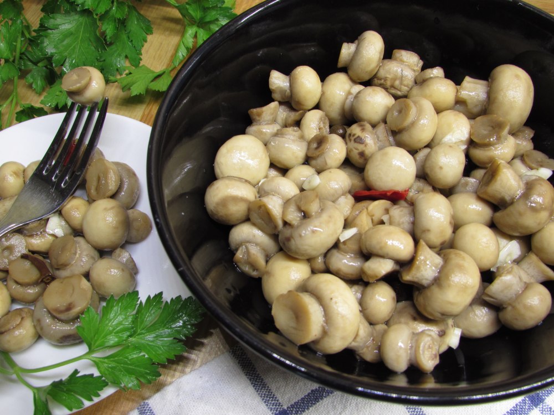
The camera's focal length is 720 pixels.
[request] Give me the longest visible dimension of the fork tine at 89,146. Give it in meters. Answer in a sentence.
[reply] Lengthwise, the fork tine at 89,146 comes in at around 0.052 meters.
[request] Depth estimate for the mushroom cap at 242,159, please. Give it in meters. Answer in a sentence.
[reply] The distance between the lens and the mushroom cap at 242,159 is 0.348 meters.
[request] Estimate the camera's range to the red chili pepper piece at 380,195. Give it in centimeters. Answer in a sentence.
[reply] The red chili pepper piece at 380,195 appears at a camera distance of 34.3 centimeters.
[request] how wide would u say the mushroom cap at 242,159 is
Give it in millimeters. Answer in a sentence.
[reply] The span of the mushroom cap at 242,159 from edge to edge is 26 millimeters.
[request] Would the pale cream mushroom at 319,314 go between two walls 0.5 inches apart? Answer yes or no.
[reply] No.
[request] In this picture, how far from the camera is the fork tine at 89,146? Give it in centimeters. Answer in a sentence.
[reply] The z-distance from the camera to the fork tine at 89,146 is 38.1 centimeters.
